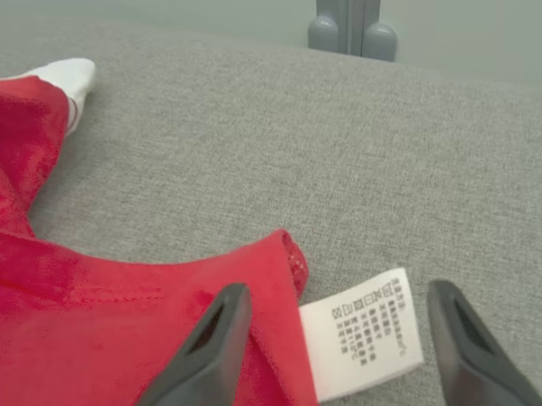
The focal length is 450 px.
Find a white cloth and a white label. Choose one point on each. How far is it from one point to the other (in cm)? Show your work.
White cloth: pixel (67, 73), depth: about 21.3 cm
White label: pixel (359, 325), depth: about 11.4 cm
Offset in the image plane: about 17.1 cm
Depth offset = 21.3 - 11.4 = 9.9 cm
Straight-line distance = sqrt(offset in the image plane^2 + depth offset^2) = sqrt(17.1^2 + 9.9^2) = 19.8 cm
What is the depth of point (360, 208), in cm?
18.2
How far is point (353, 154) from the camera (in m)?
0.202
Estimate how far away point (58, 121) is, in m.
0.179
